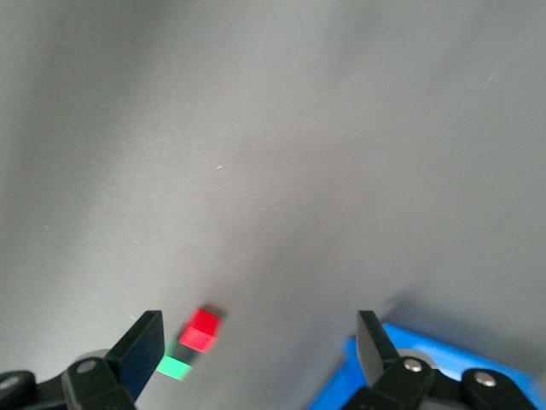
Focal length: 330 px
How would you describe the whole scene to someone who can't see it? Most of the view is a smooth, empty grey surface with soft shadows and a few tiny specks. Along the bottom are two black gripper fingers with metal screws. A small red and green blocky object sits beside the left finger, and a bright blue object is partly hidden behind the right one.
Which has more distance from the camera: the spot at pixel (x=413, y=364) or the spot at pixel (x=45, y=366)? Format: JSON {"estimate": "spot at pixel (x=45, y=366)"}
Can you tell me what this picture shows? It shows a plain grey surface with a small red and green object and part of a bright blue object near two black gripper fingers at the bottom edge.
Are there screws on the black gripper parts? Yes, there are metal screws.
How far off is the spot at pixel (x=113, y=62) from whoever took this picture in cm? Format: JSON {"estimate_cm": 32.2}
Is the separation between the red cube at (x=201, y=329) and the camera under 100 cm? Format: JSON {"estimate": true}
